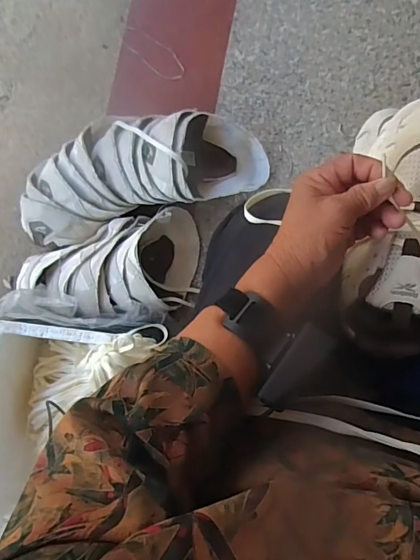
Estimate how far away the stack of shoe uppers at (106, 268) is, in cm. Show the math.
Edges: (14, 286), (200, 245)
Actual size ≈ 34.9 cm
Size in pixels = √((200 - 14)² + (286 - 245)²) = 190 px
Focal length ≈ 430 px
Depth = focal length · actual size / size in pixels = 430 · 34.9 / 190 = 79.0 cm
